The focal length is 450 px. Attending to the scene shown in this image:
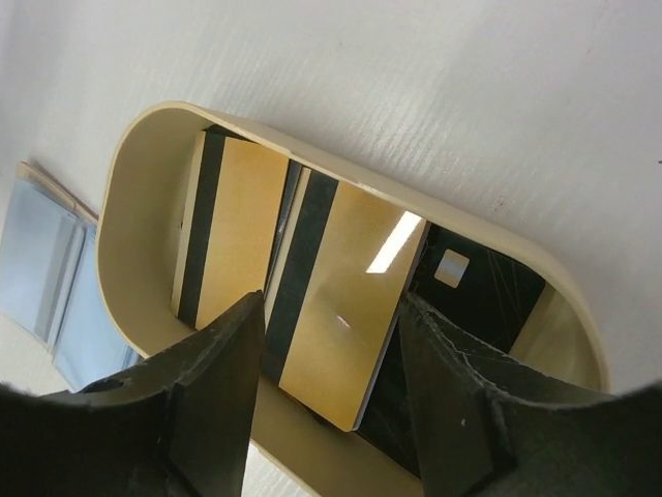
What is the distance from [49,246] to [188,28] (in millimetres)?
157

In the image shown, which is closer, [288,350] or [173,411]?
[173,411]

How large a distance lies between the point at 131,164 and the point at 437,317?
5.29 inches

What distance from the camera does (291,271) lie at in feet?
0.554

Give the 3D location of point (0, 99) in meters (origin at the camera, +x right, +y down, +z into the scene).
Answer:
(-0.220, -0.099, 0.297)

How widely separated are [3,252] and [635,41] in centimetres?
34.8

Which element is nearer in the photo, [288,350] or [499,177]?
[499,177]

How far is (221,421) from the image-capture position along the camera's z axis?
9.3 cm

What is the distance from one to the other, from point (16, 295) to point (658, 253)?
1.129 feet

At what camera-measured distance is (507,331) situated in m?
0.136

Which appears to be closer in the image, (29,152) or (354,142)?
(354,142)

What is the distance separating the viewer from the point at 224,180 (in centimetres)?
18.1

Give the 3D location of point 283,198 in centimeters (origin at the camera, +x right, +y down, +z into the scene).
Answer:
(-1.8, -1.9, 16.8)

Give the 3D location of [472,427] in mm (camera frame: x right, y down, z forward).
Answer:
(22, 28, 69)

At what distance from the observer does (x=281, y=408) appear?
0.169 m

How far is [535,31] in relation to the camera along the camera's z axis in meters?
0.141

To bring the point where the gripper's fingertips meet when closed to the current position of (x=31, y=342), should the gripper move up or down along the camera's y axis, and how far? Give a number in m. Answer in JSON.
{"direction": "down", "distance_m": 0.047}

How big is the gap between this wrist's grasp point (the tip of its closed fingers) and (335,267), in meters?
0.014

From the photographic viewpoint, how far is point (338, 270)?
158 mm

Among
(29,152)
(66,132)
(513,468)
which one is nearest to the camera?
(513,468)

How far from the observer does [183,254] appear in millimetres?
198

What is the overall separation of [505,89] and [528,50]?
0.013 metres

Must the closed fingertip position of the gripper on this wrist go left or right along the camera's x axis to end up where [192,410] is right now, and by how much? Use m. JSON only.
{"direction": "left", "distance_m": 0.023}

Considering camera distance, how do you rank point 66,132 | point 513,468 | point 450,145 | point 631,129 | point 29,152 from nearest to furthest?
point 513,468, point 631,129, point 450,145, point 66,132, point 29,152

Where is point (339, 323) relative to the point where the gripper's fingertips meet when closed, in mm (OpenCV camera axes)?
(3, 10, 11)

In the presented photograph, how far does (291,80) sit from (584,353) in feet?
0.482

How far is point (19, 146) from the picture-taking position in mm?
291
